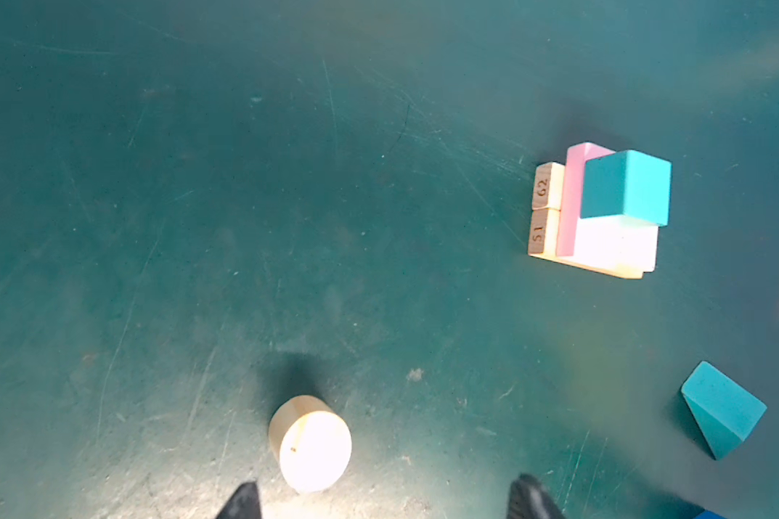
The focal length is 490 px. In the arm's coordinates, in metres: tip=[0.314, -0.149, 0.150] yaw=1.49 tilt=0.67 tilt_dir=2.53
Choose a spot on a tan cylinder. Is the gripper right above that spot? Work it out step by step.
Tan cylinder: pixel (309, 443)
Spot straight below the gripper: (265, 364)
Error right in the image: about 0.013 m
Error up in the image: about -0.026 m
Image right, in the arm's axes = (cos(yaw), sin(yaw)) = (cos(1.49), sin(1.49)) = (0.081, 0.997)
Image up, in the arm's axes = (-sin(yaw), cos(yaw)) = (-0.997, 0.081)
Move = error right * image right + error up * image up = 0.013 * (0.081, 0.997) + (-0.026) * (-0.997, 0.081) = (0.027, 0.011) m
New position = tip + move = (0.314, -0.149) + (0.027, 0.011) = (0.341, -0.138) m
Distance to move = sqrt(0.027^2 + 0.011^2) = 0.029 m
Lined up (within 0.02 m)? 0.029 >= 0.02, so no
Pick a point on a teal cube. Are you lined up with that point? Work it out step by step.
Teal cube: pixel (627, 188)
Spot straight below the gripper: (265, 364)
Error right in the image: about 0.160 m
Error up in the image: about 0.075 m
Image right, in the arm's axes = (cos(yaw), sin(yaw)) = (cos(1.49), sin(1.49)) = (0.081, 0.997)
Image up, in the arm's axes = (-sin(yaw), cos(yaw)) = (-0.997, 0.081)
Move = error right * image right + error up * image up = 0.160 * (0.081, 0.997) + 0.075 * (-0.997, 0.081) = (-0.062, 0.166) m
New position = tip + move = (0.314, -0.149) + (-0.062, 0.166) = (0.252, 0.017) m
Distance to move = sqrt((-0.062)^2 + 0.166^2) = 0.177 m
Lined up (within 0.02 m)? 0.177 >= 0.02, so no
